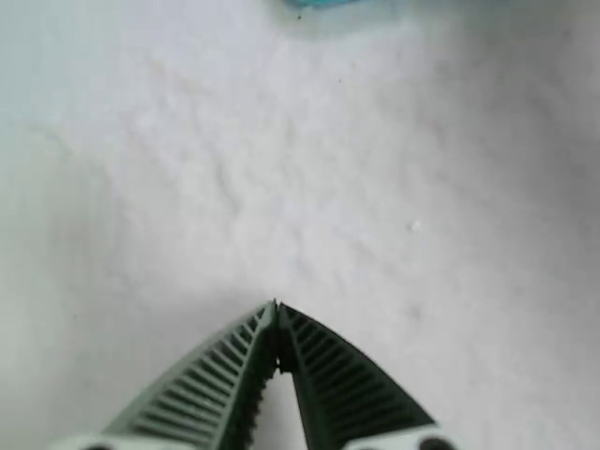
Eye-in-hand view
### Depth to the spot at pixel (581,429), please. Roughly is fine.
Looks like 14 cm.

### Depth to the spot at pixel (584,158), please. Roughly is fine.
Looks like 15 cm.

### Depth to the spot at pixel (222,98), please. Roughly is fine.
Looks like 17 cm.

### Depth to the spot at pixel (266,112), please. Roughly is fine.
Looks like 16 cm.

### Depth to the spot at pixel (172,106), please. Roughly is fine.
Looks like 17 cm.

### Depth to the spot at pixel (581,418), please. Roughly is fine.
Looks like 14 cm.

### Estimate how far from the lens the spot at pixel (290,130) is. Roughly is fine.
Maybe 16 cm.

